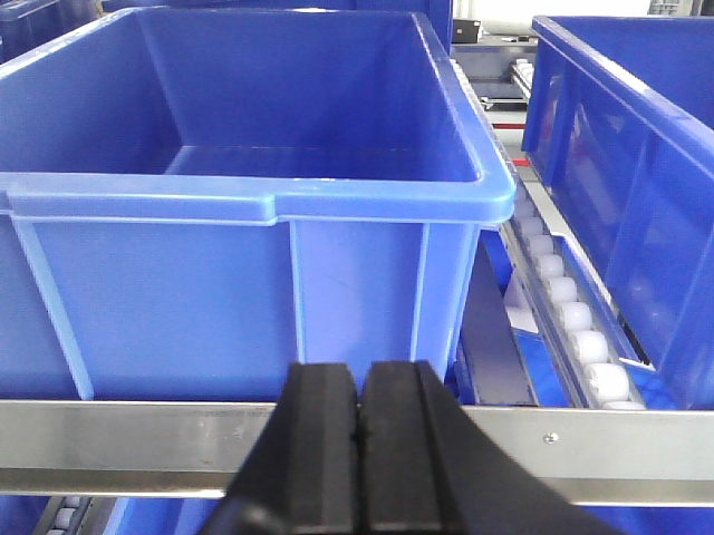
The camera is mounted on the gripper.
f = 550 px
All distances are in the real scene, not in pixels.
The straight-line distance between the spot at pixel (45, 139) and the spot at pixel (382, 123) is 39 centimeters.
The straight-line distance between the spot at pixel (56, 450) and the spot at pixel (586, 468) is 35 centimeters.
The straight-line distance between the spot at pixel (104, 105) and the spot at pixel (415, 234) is 42 centimeters.
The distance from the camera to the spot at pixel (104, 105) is 56 centimeters.
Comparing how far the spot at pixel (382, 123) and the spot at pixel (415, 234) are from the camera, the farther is the spot at pixel (382, 123).
